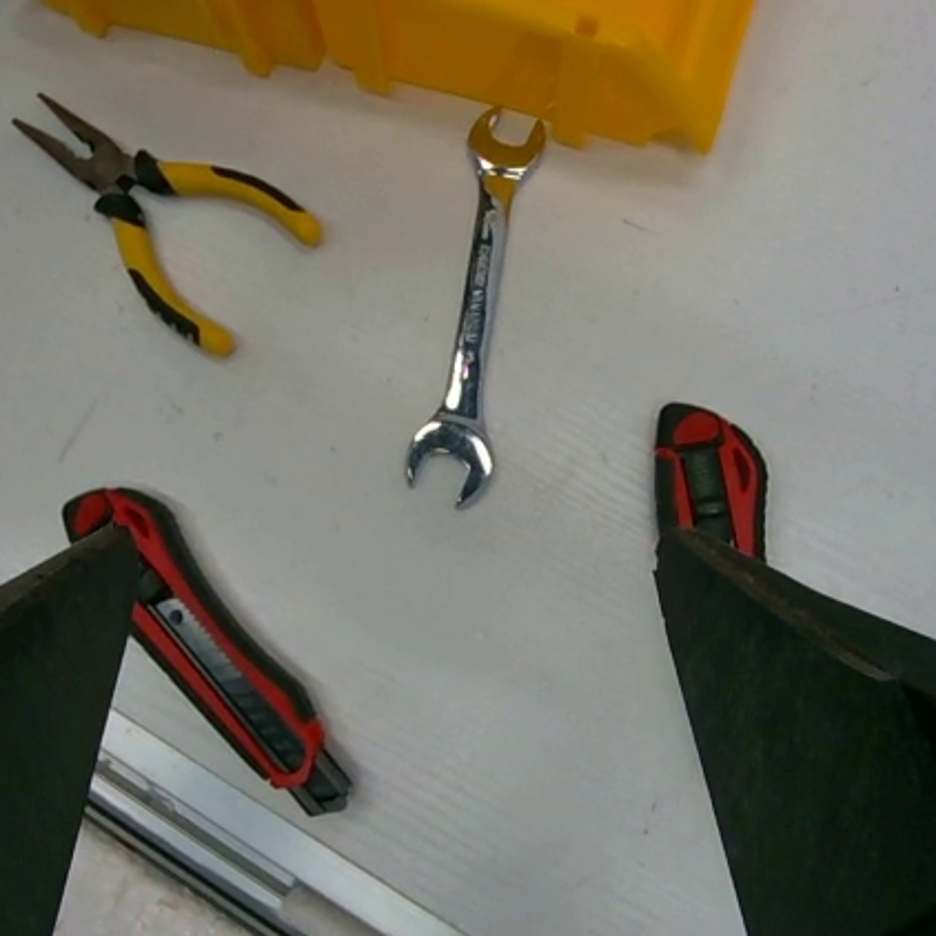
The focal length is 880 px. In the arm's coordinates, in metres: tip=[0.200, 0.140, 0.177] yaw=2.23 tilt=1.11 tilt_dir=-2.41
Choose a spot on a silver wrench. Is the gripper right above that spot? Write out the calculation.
Silver wrench: pixel (473, 309)
Spot straight below the gripper: (473, 602)
Offset right in the image ≈ 0.004 m
Offset up in the image ≈ 0.117 m
Image right, in the arm's axes = (cos(yaw), sin(yaw)) = (cos(2.23), sin(2.23)) = (-0.612, 0.790)
Image up, in the arm's axes = (-sin(yaw), cos(yaw)) = (-0.790, -0.612)
Move = offset right * image right + offset up * image up = 0.004 * (-0.612, 0.790) + 0.117 * (-0.790, -0.612) = (-0.095, -0.068) m
Target = tip + move = (0.200, 0.140) + (-0.095, -0.068) = (0.105, 0.072) m
Distance to move = sqrt((-0.095)^2 + (-0.068)^2) = 0.117 m
Lined up (within 0.02 m)? 0.117 >= 0.02, so no
